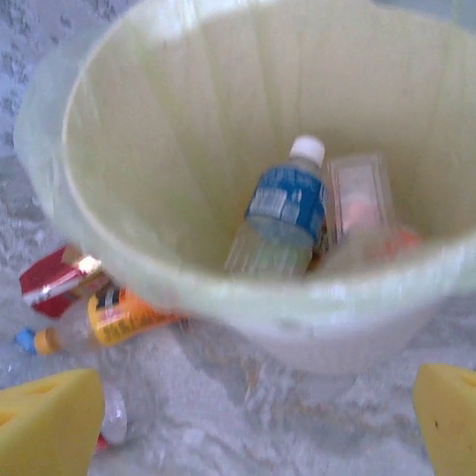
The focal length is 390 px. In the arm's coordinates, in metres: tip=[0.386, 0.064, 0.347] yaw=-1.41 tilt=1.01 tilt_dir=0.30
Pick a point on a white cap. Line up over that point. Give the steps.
White cap: pixel (308, 148)
Going straight down, the gripper lands at: (334, 451)
Offset right in the image ≈ 0.014 m (measured in the arm's xy plane; from this camera angle, the point appears left of the landing spot)
Offset up in the image ≈ 0.223 m
Image right, in the arm's axes = (cos(yaw), sin(yaw)) = (cos(-1.41), sin(-1.41)) = (0.160, -0.987)
Image up, in the arm's axes = (-sin(yaw), cos(yaw)) = (0.987, 0.160)
Move = offset right · image right + offset up · image up = 0.014 · (0.160, -0.987) + 0.223 · (0.987, 0.160) = (0.222, 0.022) m
Target = tip + move = (0.386, 0.064) + (0.222, 0.022) = (0.608, 0.086) m
Distance to move = √(0.222² + 0.022²) = 0.223 m
Lined up before moving (within 0.02 m)? 0.223 ≥ 0.02, so no
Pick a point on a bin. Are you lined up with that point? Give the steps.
Bin: pixel (155, 118)
Going straight down, the gripper lands at: (334, 451)
Offset right in the image ≈ -0.095 m
Offset up in the image ≈ 0.212 m
Image right, in the arm's axes = (cos(yaw), sin(yaw)) = (cos(-1.41), sin(-1.41)) = (0.160, -0.987)
Image up, in the arm's axes = (-sin(yaw), cos(yaw)) = (0.987, 0.160)
Move = offset right · image right + offset up · image up = -0.095 · (0.160, -0.987) + 0.212 · (0.987, 0.160) = (0.194, 0.128) m
Target = tip + move = (0.386, 0.064) + (0.194, 0.128) = (0.580, 0.192) m
Distance to move = √(0.194² + 0.128²) = 0.232 m
Lined up (within 0.02 m)? 0.232 ≥ 0.02, so no
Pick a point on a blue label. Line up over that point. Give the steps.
Blue label: pixel (289, 195)
Going straight down, the gripper lands at: (334, 451)
Offset right in the image ≈ -0.006 m
Offset up in the image ≈ 0.169 m
Image right, in the arm's axes = (cos(yaw), sin(yaw)) = (cos(-1.41), sin(-1.41)) = (0.160, -0.987)
Image up, in the arm's axes = (-sin(yaw), cos(yaw)) = (0.987, 0.160)
Move = offset right · image right + offset up · image up = -0.006 · (0.160, -0.987) + 0.169 · (0.987, 0.160) = (0.166, 0.033) m
Target = tip + move = (0.386, 0.064) + (0.166, 0.033) = (0.552, 0.097) m
Distance to move = √(0.166² + 0.033²) = 0.169 m
Lined up before moving (within 0.02 m)? 0.169 ≥ 0.02, so no
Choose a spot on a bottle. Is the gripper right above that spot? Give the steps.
Bottle: pixel (278, 235)
Going straight down, the gripper lands at: (334, 451)
Offset right in the image ≈ -0.019 m
Offset up in the image ≈ 0.146 m
Image right, in the arm's axes = (cos(yaw), sin(yaw)) = (cos(-1.41), sin(-1.41)) = (0.160, -0.987)
Image up, in the arm's axes = (-sin(yaw), cos(yaw)) = (0.987, 0.160)
Move = offset right · image right + offset up · image up = -0.019 · (0.160, -0.987) + 0.146 · (0.987, 0.160) = (0.141, 0.042) m
Target = tip + move = (0.386, 0.064) + (0.141, 0.042) = (0.527, 0.106) m
Distance to move = √(0.141² + 0.042²) = 0.147 m
Lined up (within 0.02 m)? 0.147 ≥ 0.02, so no
